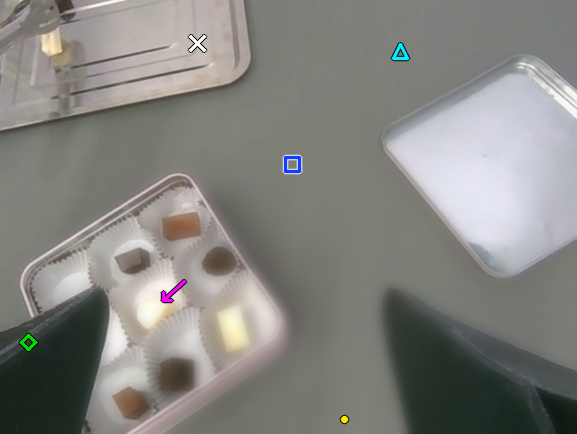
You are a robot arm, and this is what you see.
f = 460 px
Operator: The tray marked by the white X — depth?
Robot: 57 cm
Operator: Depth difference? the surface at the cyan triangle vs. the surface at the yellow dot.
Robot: 16 cm
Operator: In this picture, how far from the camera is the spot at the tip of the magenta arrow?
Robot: 41 cm
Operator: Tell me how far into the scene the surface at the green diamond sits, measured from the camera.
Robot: 9 cm
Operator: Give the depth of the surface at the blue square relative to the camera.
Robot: 48 cm
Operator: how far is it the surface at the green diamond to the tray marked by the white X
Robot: 54 cm
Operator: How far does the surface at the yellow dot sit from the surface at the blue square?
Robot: 25 cm
